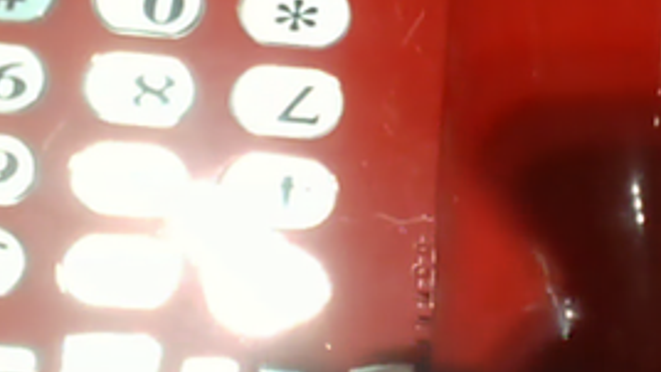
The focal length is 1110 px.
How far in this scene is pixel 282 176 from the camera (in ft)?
0.740

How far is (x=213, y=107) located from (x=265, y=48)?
0.016 meters

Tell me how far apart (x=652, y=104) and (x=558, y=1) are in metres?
0.026

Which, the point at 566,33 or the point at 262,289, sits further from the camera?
the point at 262,289

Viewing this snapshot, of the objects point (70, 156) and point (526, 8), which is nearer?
point (526, 8)

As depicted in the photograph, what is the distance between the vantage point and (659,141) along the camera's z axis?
0.187 meters

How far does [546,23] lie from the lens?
196 millimetres

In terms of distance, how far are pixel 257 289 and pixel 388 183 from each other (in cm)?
3.4

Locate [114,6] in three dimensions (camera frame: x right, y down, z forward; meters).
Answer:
(-0.044, -0.037, 0.229)

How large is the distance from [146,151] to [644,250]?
10.0 cm

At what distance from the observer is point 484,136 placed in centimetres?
19.4

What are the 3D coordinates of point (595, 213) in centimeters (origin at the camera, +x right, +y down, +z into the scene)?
(4.4, 0.5, 18.6)

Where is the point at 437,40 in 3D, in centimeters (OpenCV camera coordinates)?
(2.2, -3.0, 23.0)

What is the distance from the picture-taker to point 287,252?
8.85 inches

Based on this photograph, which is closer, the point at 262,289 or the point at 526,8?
the point at 526,8

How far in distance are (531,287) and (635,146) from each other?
0.029 metres

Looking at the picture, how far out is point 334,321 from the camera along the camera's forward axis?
0.736ft

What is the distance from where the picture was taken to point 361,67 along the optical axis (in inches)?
8.98

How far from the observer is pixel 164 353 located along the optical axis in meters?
0.224

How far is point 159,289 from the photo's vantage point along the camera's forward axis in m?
0.225
